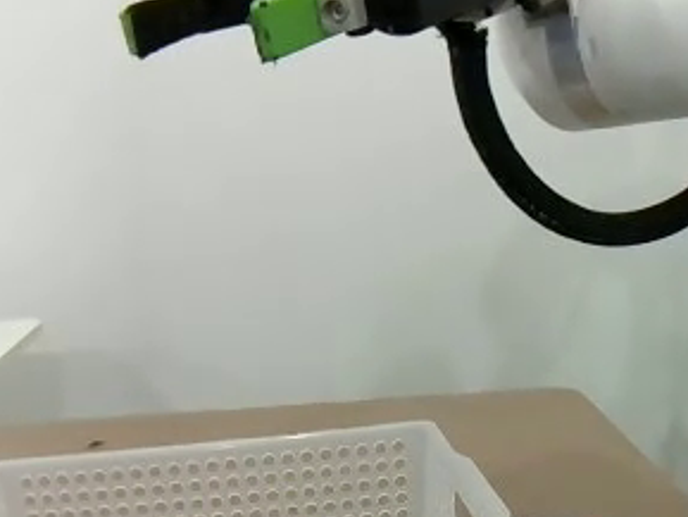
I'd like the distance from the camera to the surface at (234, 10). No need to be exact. 15 in from the camera.
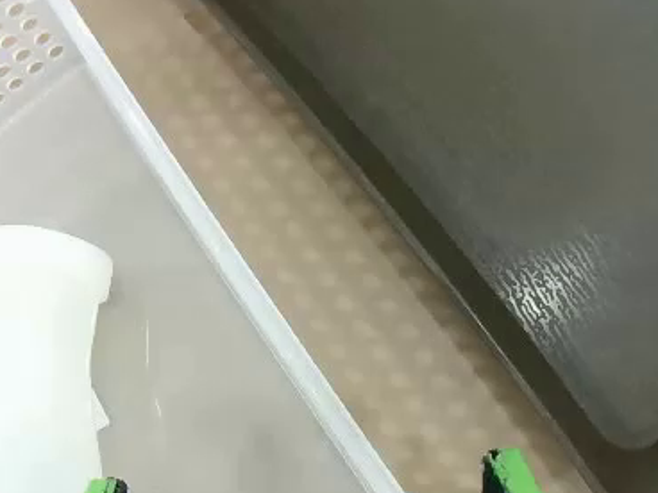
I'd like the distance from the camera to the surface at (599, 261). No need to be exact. 10 in from the camera.
